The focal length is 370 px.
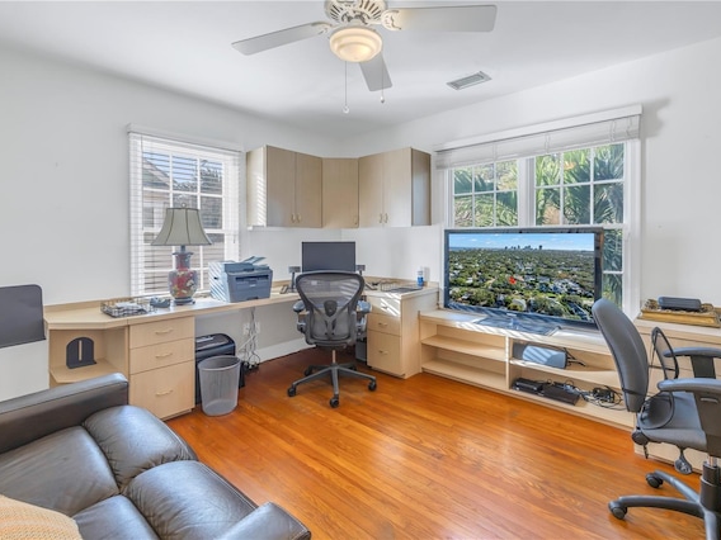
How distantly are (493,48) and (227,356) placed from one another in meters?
2.95

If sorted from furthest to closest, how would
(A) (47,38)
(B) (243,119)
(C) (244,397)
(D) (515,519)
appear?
(B) (243,119) → (C) (244,397) → (A) (47,38) → (D) (515,519)

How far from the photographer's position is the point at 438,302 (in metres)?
3.70

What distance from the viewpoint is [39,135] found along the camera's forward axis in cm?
259

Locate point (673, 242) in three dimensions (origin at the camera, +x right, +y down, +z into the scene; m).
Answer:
(2.14, -0.19, 2.46)

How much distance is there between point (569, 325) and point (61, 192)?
12.8ft

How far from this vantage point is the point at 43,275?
2.63 m

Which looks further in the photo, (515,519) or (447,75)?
(447,75)

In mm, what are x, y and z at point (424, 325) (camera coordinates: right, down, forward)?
(626, 533, 3550)

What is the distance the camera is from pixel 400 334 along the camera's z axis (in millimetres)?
3311

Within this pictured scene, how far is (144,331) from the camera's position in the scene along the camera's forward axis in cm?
254

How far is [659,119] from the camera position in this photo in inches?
98.1

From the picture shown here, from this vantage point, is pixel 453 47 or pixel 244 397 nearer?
pixel 453 47

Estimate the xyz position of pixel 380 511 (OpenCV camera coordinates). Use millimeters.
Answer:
(95, 1130, 1722)

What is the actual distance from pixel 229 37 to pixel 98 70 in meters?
1.18

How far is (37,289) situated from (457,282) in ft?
10.2

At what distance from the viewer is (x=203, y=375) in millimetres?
2740

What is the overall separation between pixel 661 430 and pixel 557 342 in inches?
46.4

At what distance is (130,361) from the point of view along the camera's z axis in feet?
8.17

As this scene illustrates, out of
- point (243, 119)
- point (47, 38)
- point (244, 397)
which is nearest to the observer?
point (47, 38)

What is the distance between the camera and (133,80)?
2.92 meters

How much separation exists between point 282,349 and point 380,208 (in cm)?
186
